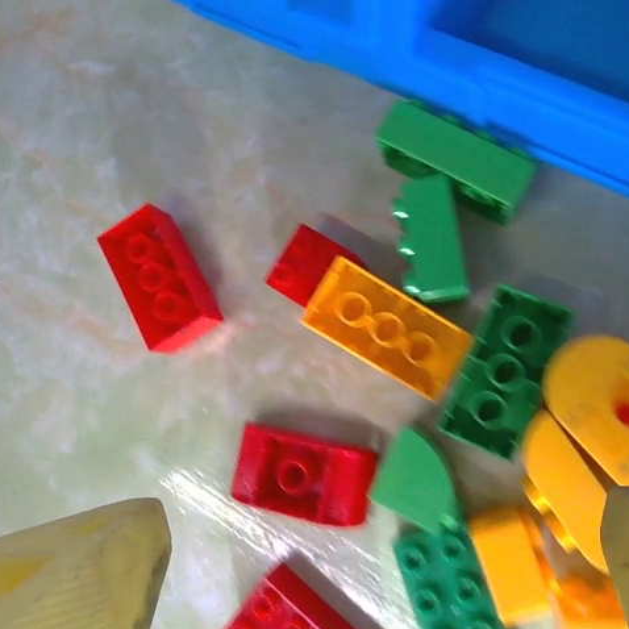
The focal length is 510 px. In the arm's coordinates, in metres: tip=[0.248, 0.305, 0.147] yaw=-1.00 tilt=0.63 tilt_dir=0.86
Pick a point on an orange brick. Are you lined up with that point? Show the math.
Orange brick: at (384, 329)
Spot straight below the gripper: (439, 456)
Offset right in the picture ≈ -0.021 m
Offset up in the picture ≈ 0.050 m
Picture right, in the arm's axes = (cos(yaw), sin(yaw)) = (cos(-1.00), sin(-1.00)) = (0.540, -0.841)
Picture up, in the arm's axes = (-sin(yaw), cos(yaw)) = (0.841, 0.540)
Move = offset right × picture right + offset up × picture up = -0.021 × (0.540, -0.841) + 0.050 × (0.841, 0.540) = (0.031, 0.045) m
Target = tip + move = (0.248, 0.305) + (0.031, 0.045) = (0.279, 0.350) m
Length of the move = √(0.031² + 0.045²) = 0.055 m
Lined up (within 0.02 m)? 0.055 ≥ 0.02, so no
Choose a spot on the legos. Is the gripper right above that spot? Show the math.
Legos: at (509, 369)
Spot straight below the gripper: (439, 456)
Offset right in the picture ≈ 0.028 m
Offset up in the picture ≈ 0.032 m
Picture right, in the arm's axes = (cos(yaw), sin(yaw)) = (cos(-1.00), sin(-1.00)) = (0.540, -0.841)
Picture up, in the arm's axes = (-sin(yaw), cos(yaw)) = (0.841, 0.540)
Move = offset right × picture right + offset up × picture up = 0.028 × (0.540, -0.841) + 0.032 × (0.841, 0.540) = (0.042, -0.006) m
Target = tip + move = (0.248, 0.305) + (0.042, -0.006) = (0.290, 0.299) m
Length of the move = √(0.042² + (-0.006)²) = 0.042 m
Lined up (within 0.02 m)? 0.042 ≥ 0.02, so no
